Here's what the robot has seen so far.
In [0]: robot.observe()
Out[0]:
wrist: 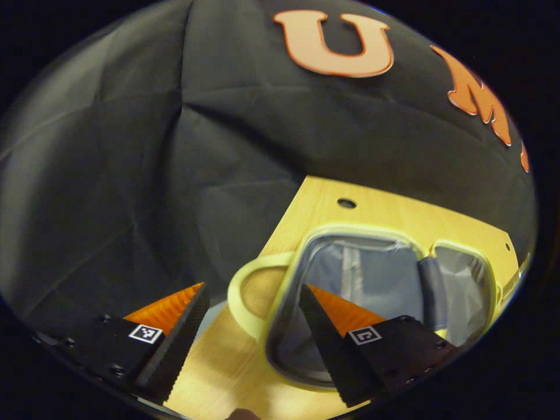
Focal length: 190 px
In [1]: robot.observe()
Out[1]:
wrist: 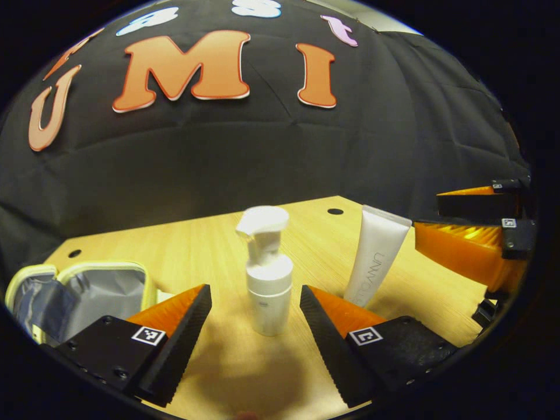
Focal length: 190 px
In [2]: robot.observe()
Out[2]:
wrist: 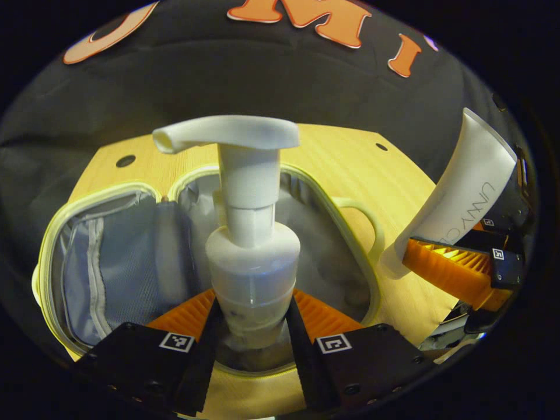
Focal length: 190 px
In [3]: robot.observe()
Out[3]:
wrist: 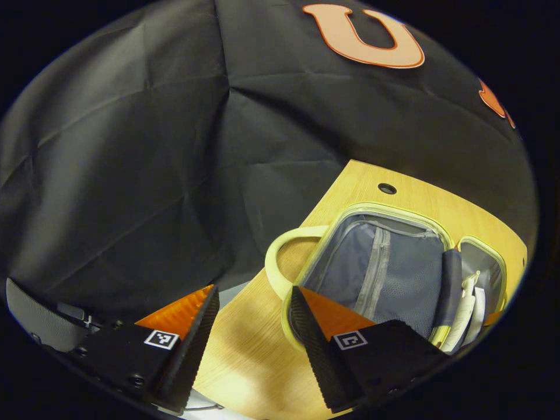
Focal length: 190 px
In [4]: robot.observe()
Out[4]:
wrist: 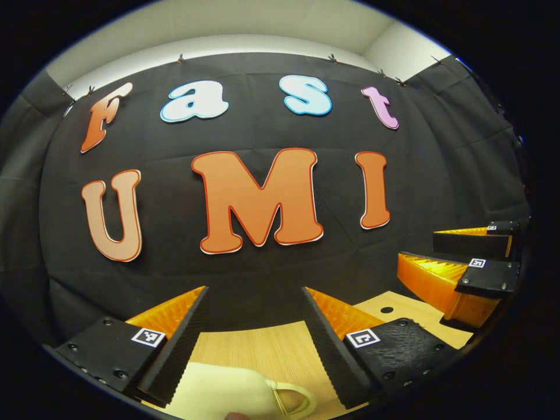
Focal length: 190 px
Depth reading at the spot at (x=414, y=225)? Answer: About 72.2 cm.
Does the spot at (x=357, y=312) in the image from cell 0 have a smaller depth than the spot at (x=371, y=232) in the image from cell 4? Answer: Yep.
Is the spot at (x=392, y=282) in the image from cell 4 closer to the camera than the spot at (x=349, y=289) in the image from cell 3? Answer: Nope.
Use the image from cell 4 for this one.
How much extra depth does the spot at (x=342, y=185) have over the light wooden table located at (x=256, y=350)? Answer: About 22.5 cm.
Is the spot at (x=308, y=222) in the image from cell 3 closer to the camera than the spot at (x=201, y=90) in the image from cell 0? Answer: Yep.
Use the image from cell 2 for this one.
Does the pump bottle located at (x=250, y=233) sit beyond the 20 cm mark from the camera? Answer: Nope.
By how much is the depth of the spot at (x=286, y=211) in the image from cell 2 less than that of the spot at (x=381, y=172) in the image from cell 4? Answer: 35.9 cm.
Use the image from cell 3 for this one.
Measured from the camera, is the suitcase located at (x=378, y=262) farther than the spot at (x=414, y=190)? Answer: Nope.
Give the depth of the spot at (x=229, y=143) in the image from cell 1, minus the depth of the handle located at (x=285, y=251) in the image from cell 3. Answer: 17.5 cm.
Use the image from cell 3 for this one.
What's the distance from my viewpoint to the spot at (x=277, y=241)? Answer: About 28.2 cm.
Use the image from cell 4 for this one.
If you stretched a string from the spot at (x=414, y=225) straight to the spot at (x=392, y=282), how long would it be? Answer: About 31.4 cm.
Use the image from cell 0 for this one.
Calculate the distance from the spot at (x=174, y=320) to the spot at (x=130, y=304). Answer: About 72.1 cm.
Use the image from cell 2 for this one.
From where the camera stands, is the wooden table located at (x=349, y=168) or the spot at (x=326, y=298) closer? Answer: The spot at (x=326, y=298).
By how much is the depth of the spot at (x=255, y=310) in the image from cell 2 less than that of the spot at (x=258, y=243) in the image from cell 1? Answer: 4.2 cm.
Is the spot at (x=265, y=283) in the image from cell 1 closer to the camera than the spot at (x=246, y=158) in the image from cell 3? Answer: Yep.
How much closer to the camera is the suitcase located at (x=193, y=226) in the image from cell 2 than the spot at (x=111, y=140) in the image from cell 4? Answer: 18.1 cm.
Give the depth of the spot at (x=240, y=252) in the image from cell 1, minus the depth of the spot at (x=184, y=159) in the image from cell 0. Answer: -15.4 cm.
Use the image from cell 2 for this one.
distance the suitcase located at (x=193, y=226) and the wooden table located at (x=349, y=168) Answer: About 41.6 cm.
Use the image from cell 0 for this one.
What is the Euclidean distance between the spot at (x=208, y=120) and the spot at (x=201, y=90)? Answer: About 12.6 cm.
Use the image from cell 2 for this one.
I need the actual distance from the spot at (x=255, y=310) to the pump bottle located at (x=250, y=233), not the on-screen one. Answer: About 5.3 cm.
